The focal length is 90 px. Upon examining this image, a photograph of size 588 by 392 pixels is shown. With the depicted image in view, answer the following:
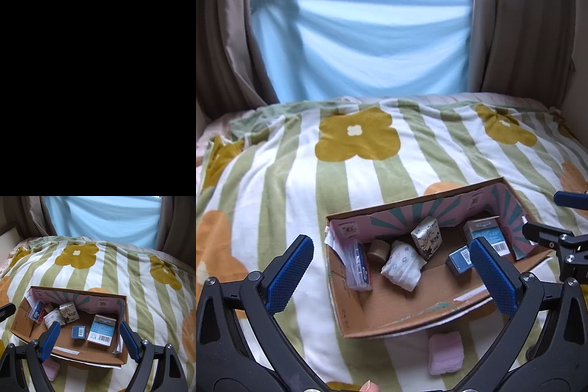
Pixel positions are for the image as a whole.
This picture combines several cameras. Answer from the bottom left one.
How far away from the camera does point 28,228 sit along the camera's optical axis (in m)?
0.63

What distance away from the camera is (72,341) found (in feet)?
0.80

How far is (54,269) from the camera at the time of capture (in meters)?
0.41

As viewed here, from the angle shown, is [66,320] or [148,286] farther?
[148,286]

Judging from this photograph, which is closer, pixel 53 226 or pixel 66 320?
pixel 66 320

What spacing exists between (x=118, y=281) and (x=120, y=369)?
1.064ft

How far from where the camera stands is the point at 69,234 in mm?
832

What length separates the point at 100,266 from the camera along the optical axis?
1.380ft

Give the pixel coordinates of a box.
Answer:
(89, 358)

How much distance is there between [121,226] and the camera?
694 millimetres

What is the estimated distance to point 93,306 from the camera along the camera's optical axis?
26.8cm

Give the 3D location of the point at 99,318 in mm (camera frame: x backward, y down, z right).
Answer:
(-252, 69, 5)

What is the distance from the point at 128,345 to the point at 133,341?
0.01 metres

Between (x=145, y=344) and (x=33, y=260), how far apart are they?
67.1cm

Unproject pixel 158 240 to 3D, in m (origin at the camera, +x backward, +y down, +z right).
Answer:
(-0.626, -0.503, 0.581)

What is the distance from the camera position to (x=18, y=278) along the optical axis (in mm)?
380

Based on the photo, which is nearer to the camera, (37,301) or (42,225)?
(37,301)

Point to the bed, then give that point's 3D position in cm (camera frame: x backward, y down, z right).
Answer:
[119, 268], at (-41.4, -11.8, 10.1)

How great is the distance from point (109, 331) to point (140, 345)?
0.548 feet

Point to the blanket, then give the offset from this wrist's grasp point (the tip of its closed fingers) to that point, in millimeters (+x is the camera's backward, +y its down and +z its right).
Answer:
[119,280], offset (-250, -96, 101)
